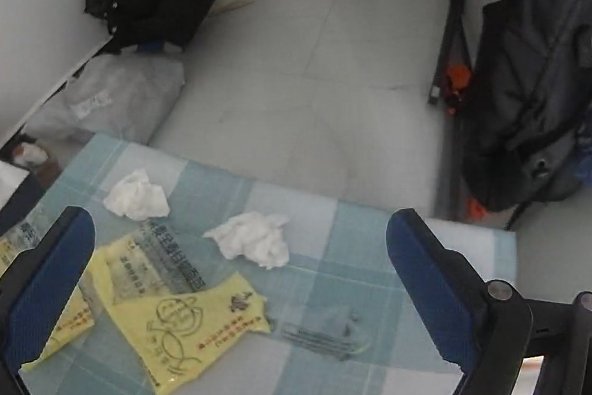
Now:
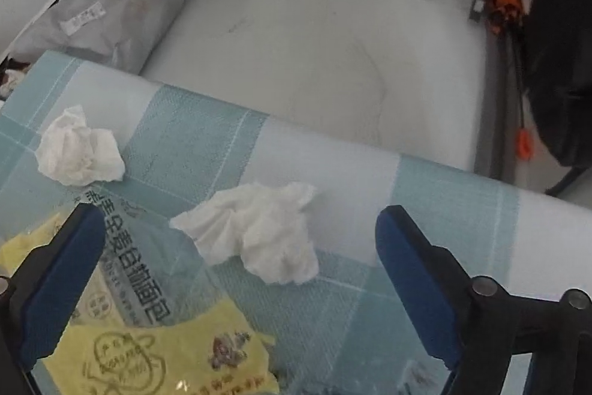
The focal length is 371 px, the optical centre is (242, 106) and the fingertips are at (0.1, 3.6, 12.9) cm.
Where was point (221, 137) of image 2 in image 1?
[231, 190]
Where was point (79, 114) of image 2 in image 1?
[144, 174]
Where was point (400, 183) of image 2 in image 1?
[338, 214]
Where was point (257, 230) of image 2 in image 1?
[254, 236]
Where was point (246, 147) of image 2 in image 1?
[245, 196]
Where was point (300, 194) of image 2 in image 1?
[278, 219]
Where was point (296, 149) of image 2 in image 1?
[275, 196]
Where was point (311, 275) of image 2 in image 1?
[285, 261]
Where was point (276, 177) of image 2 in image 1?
[264, 209]
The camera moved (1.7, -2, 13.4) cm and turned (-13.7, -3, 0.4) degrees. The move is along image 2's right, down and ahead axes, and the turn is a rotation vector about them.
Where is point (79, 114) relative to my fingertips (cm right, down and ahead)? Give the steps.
Same point in image 1: (144, 174)
Lens distortion: small
Without the rotation = (144, 174) rotated by (13.7, 3, -0.4) degrees = (166, 85)
Shift in x = 166 - 79 = 87 px
Pixels from centre = 166 - 242 = -76 px
Depth = (focal length * move right - pixels from centre * move ahead) / shift = (371 * 1.7 - (-76) * 13.4) / 87 = (630.7 - (-1018.4)) / 87 = 1649.1 / 87 = 19.0 cm
Right of the camera ≈ -9.0 cm
Down from the camera ≈ 0.5 cm
Offset = (right, down, depth) - fingertips = (-9.0, 0.5, 19.0) - (0.1, 3.6, 12.9) = (-9.1, -3.1, 6.1) cm
Would closing now pinch that exact spot? no
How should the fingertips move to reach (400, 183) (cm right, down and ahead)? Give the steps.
Same point in image 1: (338, 214)
Lens distortion: large, but it mostly cancels out here
Without the rotation = (338, 214) rotated by (13.7, 3, -0.4) degrees = (355, 123)
Shift in y = 123 - 183 = -60 px
Pixels from centre = 123 - 106 = 17 px
Depth = (focal length * move down - pixels from centre * move ahead) / shift = (371 * (-2) - 17 * 13.4) / (-60) = (-742 - 227.8) / (-60) = -969.8 / (-60) = 16.2 cm
Right of the camera ≈ 7.5 cm
Down from the camera ≈ 3.7 cm
Offset = (right, down, depth) - fingertips = (7.5, 3.7, 16.2) - (0.1, 3.6, 12.9) = (7.4, 0.1, 3.3) cm
Would closing now pinch that exact spot? no
